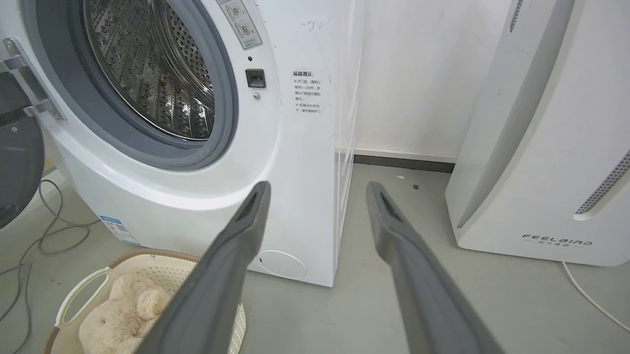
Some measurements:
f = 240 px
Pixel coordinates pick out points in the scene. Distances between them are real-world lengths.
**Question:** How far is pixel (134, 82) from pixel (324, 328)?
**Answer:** 0.659 m

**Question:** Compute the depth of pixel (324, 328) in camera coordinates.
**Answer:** 0.500 m

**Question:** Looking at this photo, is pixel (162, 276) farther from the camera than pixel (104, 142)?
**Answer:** Yes

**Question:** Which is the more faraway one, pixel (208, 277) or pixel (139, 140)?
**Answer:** Pixel (139, 140)

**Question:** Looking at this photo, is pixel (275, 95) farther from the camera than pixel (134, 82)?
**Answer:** No

